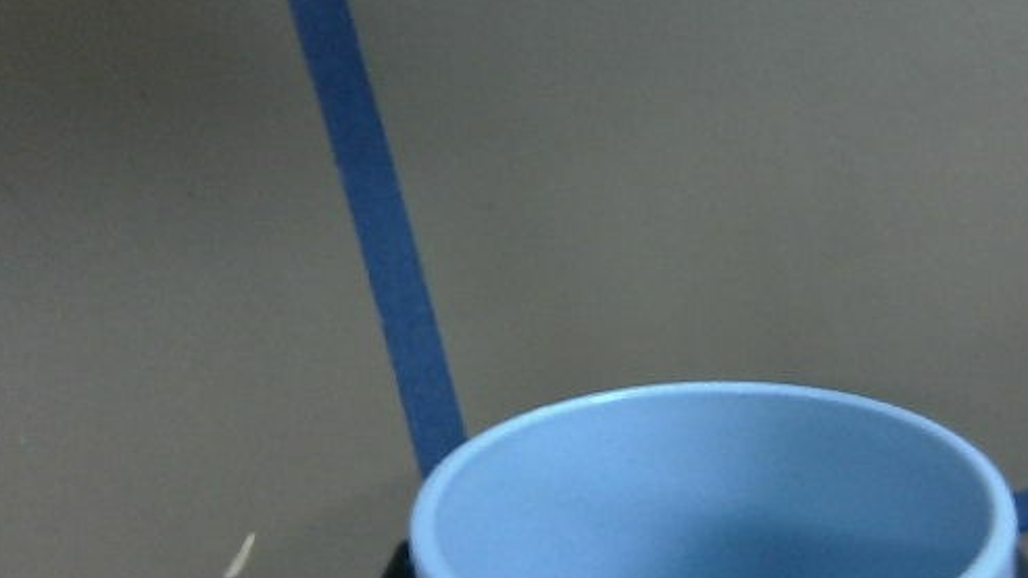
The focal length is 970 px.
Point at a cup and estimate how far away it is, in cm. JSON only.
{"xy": [684, 551], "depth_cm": 15.9}
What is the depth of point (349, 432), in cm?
18.1
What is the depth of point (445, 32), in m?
0.180
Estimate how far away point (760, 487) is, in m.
0.163
